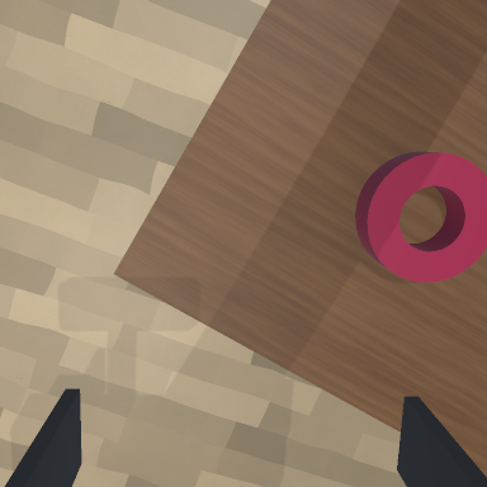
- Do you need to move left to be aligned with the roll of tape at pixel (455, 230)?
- Nope
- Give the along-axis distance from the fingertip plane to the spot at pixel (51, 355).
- Roughly 12.6 centimeters
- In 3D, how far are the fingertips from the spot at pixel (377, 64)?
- Roughly 18.7 centimeters
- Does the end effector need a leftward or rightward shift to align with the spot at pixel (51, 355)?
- Left
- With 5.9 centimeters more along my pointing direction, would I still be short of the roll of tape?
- Yep
